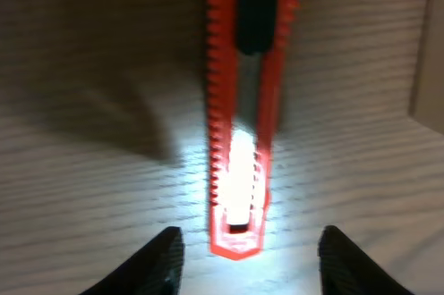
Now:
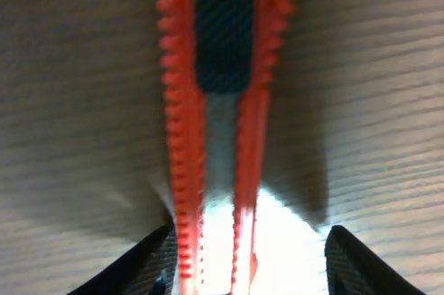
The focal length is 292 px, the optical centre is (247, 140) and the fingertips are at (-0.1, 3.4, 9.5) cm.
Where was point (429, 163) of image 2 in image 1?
[394, 120]
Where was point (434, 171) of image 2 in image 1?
[399, 127]
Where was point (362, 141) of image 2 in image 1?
[345, 100]
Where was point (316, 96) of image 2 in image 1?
[312, 61]
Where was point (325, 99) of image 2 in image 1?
[318, 64]
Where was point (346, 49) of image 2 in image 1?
[335, 27]
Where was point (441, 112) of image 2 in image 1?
[403, 80]
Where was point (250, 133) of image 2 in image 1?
[266, 84]
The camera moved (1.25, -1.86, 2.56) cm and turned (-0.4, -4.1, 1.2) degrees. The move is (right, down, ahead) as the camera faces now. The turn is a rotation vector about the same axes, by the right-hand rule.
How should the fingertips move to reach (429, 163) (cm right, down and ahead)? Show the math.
Same point in image 1: (394, 120)
Lens distortion: small
Corrected for the turn = (394, 120) rotated by (0.4, 4.1, -1.2) degrees = (421, 114)
Parallax in y = 114 − 163 = -49 px
Pixels from centre = 114 − 140 = -26 px
Depth = (focal length × move down − pixels from centre × move ahead) / parallax = (292 × (-1.86) − (-26) × 2.56) / (-49) = (-543.12 − (-66.56)) / (-49) = -476.56 / (-49) = 9.7 cm
Right of the camera = (x − centre x) × depth / focal length = (429 − 247) × 9.7 / 292 = 6.0 cm
Down from the camera = (y − centre y) × depth / focal length = (163 − 140) × 9.7 / 292 = 0.8 cm
From the fingertips = (right, down, depth) − fingertips = (6.0, 0.8, 9.7) − (-0.1, 3.4, 9.5) = (6.1, -2.6, 0.2) cm
Between the fingers? no
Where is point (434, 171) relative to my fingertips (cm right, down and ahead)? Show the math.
Same point in image 1: (399, 127)
Lens distortion: small
Corrected for the turn = (399, 127) rotated by (0.4, 4.1, -1.2) degrees = (426, 121)
Parallax in y = 121 − 171 = -50 px
Pixels from centre = 121 − 140 = -19 px
Depth = (focal length × move down − pixels from centre × move ahead) / parallax = (292 × (-1.86) − (-19) × 2.56) / (-50) = (-543.12 − (-48.64)) / (-50) = -494.48 / (-50) = 9.9 cm
Right of the camera = (x − centre x) × depth / focal length = (434 − 247) × 9.9 / 292 = 6.3 cm
Down from the camera = (y − centre y) × depth / focal length = (171 − 140) × 9.9 / 292 = 1.1 cm
From the fingertips = (right, down, depth) − fingertips = (6.3, 1.1, 9.9) − (-0.1, 3.4, 9.5) = (6.4, -2.3, 0.4) cm
Between the fingers? no
